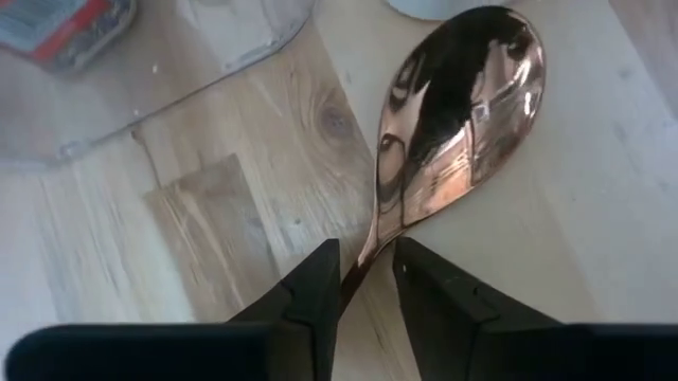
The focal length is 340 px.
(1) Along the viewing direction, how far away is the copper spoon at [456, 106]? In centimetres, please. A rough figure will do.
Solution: 9 cm
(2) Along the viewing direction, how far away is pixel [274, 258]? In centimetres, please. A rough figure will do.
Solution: 11 cm
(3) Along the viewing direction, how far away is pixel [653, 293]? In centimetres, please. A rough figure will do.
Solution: 9 cm
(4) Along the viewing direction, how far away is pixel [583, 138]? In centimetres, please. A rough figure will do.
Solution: 9 cm
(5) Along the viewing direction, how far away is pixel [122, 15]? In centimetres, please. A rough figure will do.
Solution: 12 cm
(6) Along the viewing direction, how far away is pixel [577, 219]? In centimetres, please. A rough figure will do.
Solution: 9 cm
